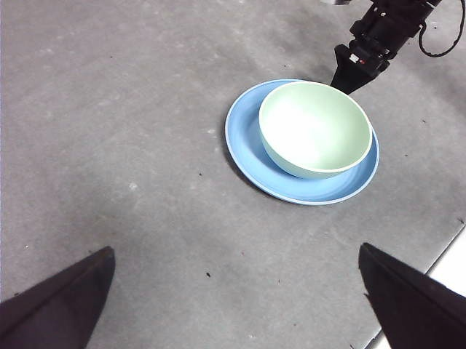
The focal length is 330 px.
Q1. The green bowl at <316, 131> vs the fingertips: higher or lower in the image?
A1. higher

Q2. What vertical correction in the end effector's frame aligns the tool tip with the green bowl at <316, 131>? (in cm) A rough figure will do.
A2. 3 cm down

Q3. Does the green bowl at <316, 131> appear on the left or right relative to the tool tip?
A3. right

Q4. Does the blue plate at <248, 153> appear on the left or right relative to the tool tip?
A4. right

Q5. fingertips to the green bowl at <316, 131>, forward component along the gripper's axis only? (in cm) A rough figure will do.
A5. 34 cm

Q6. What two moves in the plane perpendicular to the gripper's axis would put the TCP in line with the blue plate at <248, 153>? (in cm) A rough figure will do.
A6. 1 cm right / 5 cm down

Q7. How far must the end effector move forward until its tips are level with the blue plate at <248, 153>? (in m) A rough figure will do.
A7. 0.31 m

